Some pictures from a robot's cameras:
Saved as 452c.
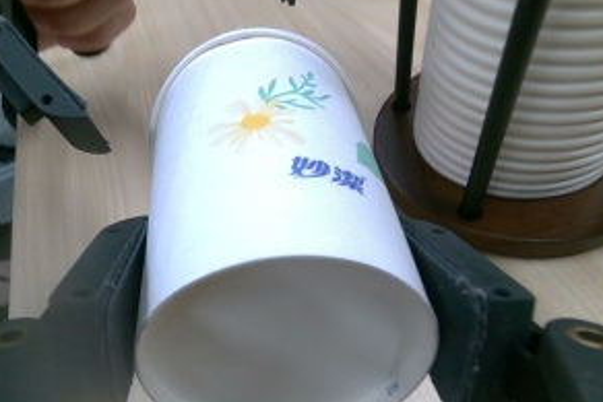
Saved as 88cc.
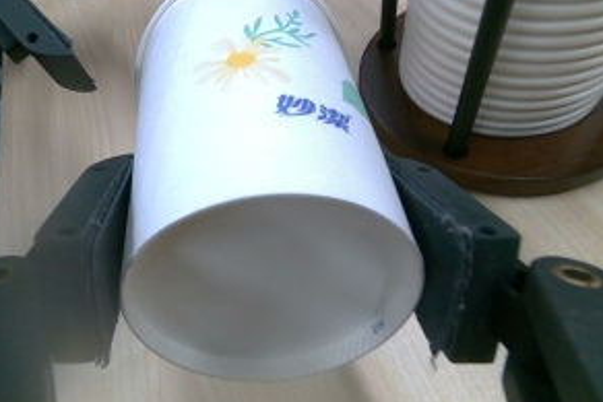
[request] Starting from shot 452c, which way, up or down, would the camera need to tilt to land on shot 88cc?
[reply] down
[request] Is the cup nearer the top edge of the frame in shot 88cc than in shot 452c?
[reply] yes
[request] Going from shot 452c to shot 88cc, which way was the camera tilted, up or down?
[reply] down
